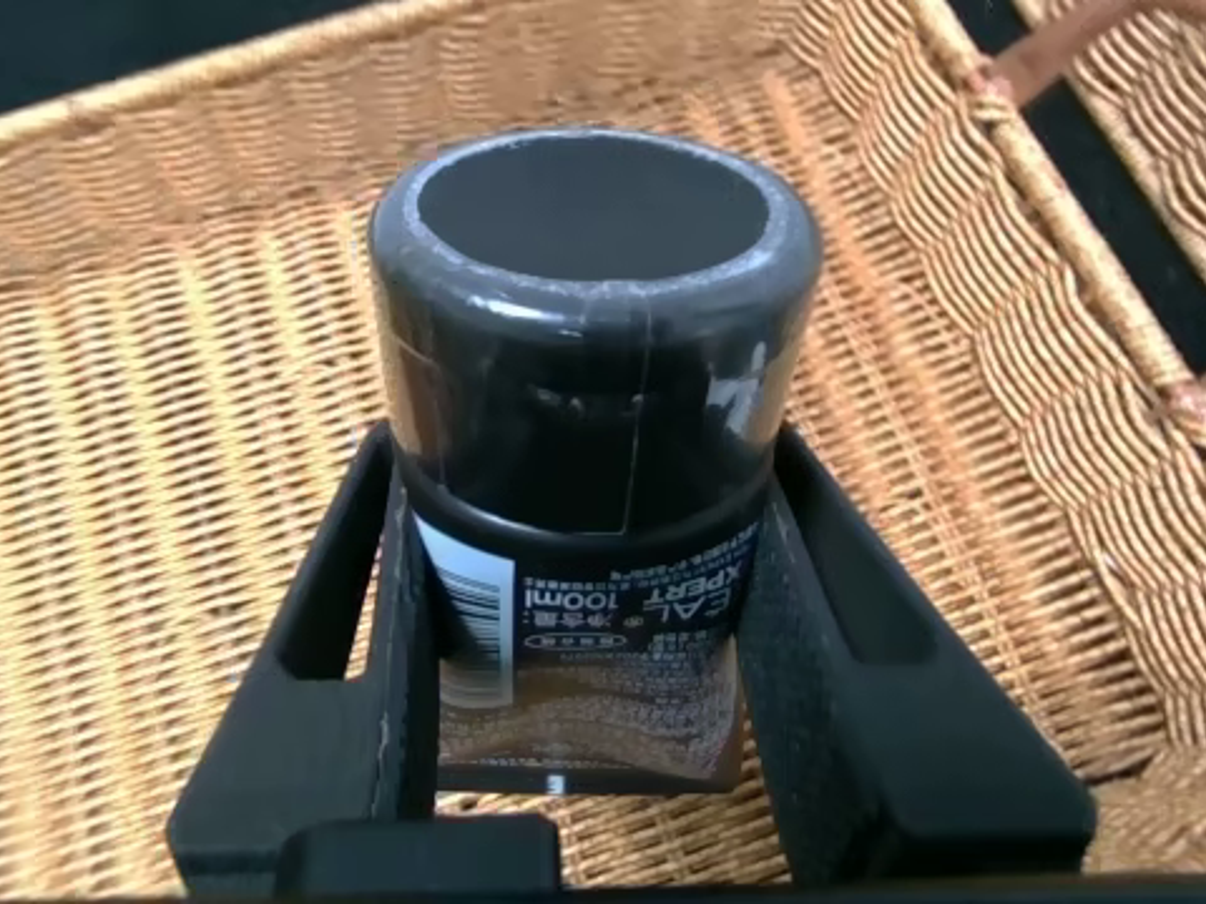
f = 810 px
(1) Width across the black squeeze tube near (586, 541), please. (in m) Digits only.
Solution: 0.043
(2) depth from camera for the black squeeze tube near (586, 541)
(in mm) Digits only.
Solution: 91
